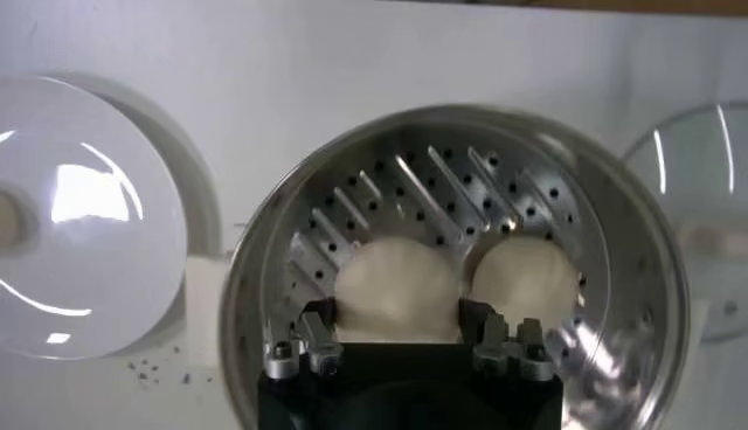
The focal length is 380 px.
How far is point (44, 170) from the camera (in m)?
0.43
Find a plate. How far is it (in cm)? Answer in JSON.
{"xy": [95, 229], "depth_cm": 44.2}
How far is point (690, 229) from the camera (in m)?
0.42
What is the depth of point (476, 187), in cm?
29.4
